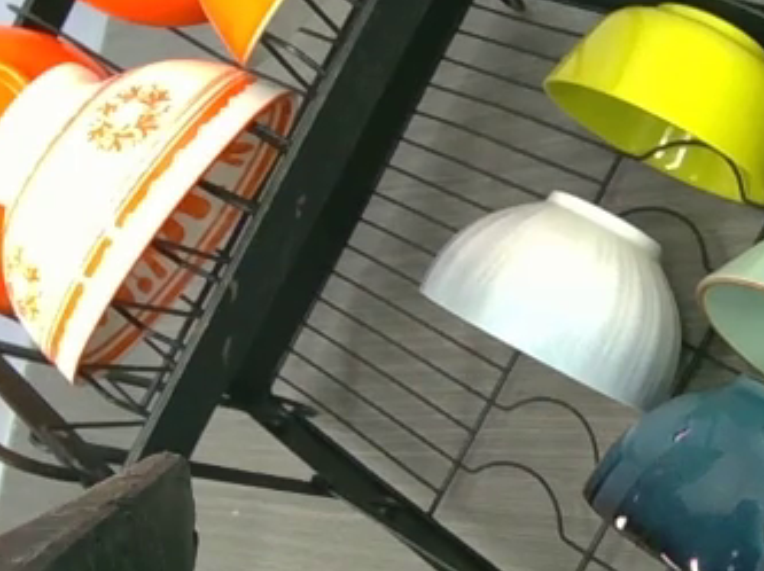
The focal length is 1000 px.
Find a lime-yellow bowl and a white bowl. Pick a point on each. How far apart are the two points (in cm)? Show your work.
Lime-yellow bowl: pixel (666, 81), depth: about 38.6 cm
White bowl: pixel (551, 276), depth: about 38.9 cm
Offset in the image plane: about 8.8 cm
Depth offset = 38.9 - 38.6 = 0.3 cm
Total distance = sqrt(offset in the image plane^2 + depth offset^2) = sqrt(8.8^2 + 0.3^2) = 8.8 cm
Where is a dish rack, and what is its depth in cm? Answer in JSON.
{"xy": [450, 436], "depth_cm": 53.9}
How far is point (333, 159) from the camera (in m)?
0.29
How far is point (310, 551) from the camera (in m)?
0.58
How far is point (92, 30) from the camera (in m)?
0.86
